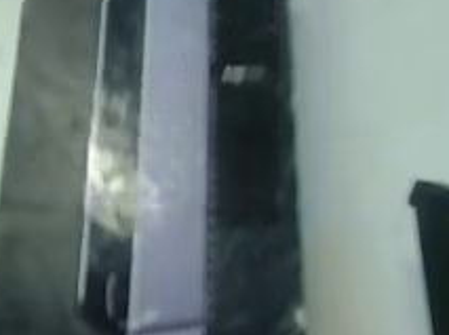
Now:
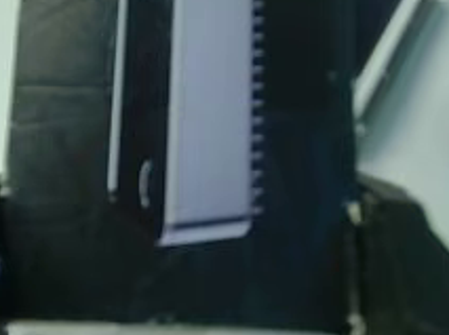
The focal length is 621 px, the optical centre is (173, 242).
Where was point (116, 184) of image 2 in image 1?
moved
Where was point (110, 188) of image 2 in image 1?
moved
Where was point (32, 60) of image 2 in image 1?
moved
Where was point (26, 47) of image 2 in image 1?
moved
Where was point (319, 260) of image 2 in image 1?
moved
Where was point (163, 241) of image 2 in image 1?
moved
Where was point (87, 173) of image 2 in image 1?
moved
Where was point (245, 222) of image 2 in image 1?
moved
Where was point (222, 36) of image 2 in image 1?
moved
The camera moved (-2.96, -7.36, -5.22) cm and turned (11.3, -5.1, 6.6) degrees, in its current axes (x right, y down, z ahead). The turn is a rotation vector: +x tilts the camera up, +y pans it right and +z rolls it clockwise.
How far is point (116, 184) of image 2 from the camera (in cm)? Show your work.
In image 1: it moved, so can't triangulate
Depth ≈ 9.8 cm
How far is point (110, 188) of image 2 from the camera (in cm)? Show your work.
In image 1: it moved, so can't triangulate
Depth ≈ 9.8 cm
